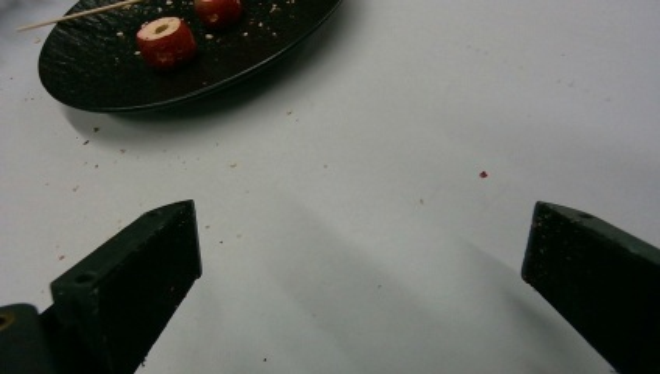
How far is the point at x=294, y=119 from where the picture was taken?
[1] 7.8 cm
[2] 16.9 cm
2
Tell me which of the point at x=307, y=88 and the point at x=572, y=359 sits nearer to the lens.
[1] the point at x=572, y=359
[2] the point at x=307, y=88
1
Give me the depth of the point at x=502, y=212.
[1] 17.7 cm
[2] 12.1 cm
2
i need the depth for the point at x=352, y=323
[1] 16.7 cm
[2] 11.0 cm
2
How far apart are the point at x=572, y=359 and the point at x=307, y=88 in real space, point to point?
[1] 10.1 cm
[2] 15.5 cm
2
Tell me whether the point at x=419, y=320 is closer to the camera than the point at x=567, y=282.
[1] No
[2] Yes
1
